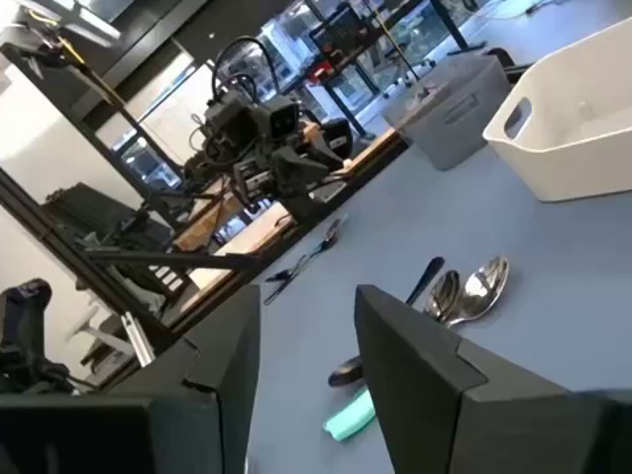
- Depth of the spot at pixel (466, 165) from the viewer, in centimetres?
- ~53 centimetres
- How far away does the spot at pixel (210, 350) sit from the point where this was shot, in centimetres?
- ~7 centimetres
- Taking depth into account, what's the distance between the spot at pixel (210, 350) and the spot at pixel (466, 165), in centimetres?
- ~52 centimetres
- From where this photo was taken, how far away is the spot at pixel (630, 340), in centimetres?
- ~25 centimetres
